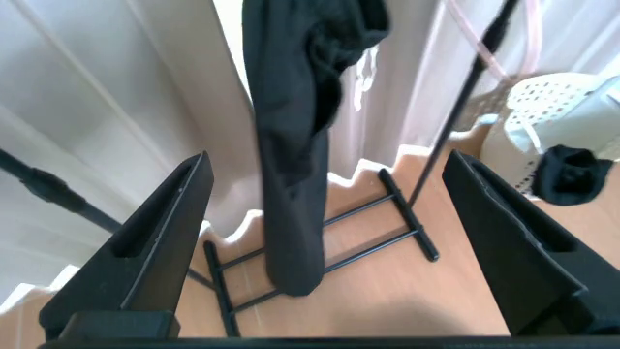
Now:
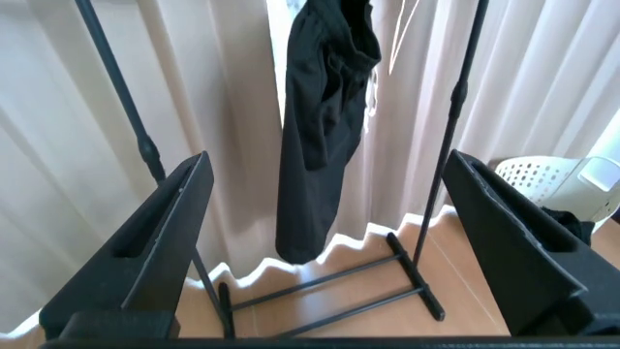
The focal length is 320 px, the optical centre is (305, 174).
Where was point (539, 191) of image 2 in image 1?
[551, 111]
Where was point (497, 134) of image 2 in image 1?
[517, 52]
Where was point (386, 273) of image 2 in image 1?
[379, 215]
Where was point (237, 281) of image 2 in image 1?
[223, 239]
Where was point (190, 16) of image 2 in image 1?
out of view
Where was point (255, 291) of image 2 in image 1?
[243, 246]
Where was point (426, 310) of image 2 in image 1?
[420, 252]
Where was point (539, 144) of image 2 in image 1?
[560, 57]
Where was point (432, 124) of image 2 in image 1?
[439, 48]
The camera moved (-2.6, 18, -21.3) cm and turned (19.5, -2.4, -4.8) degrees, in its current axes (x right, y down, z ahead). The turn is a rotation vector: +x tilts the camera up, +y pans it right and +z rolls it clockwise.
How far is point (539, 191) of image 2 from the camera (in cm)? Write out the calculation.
In image 1: (551, 111)
Lens distortion: small
Corrected for the turn = (551, 111) rotated by (-19.5, 2.4, 4.8) degrees = (574, 243)
Disparity in y = 243 − 191 = 52 px
Pixels from centre = 243 − 174 = 69 px
Depth = (focal length × move down − pixels from centre × move ahead) / disparity = (320 × 18 − 69 × (-21.3)) / 52 = (5760 − (-1469.7)) / 52 = 7229.7 / 52 = 139.0 cm
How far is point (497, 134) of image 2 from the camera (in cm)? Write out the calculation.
In image 1: (517, 52)
Lens distortion: small
Corrected for the turn = (517, 52) rotated by (-19.5, 2.4, 4.8) degrees = (528, 182)
Disparity in y = 182 − 134 = 48 px
Pixels from centre = 182 − 174 = 8 px
Depth = (focal length × move down − pixels from centre × move ahead) / disparity = (320 × 18 − 8 × (-21.3)) / 48 = (5760 − (-170.4)) / 48 = 5930.4 / 48 = 123.5 cm
